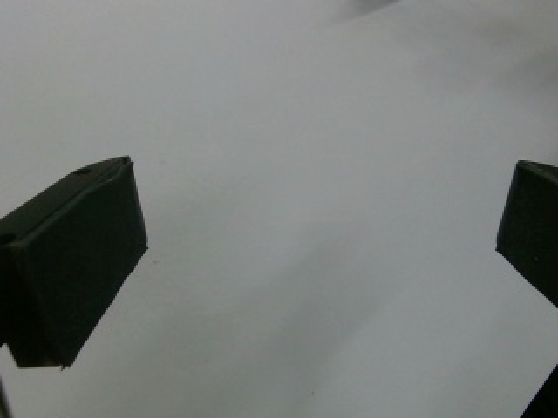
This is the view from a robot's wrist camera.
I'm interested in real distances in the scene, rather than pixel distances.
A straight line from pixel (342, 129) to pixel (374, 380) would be 15.8 cm long.
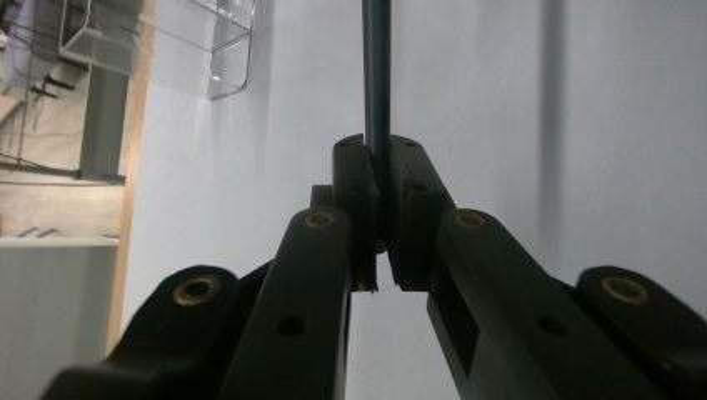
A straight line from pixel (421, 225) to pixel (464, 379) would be 3.3 cm long.
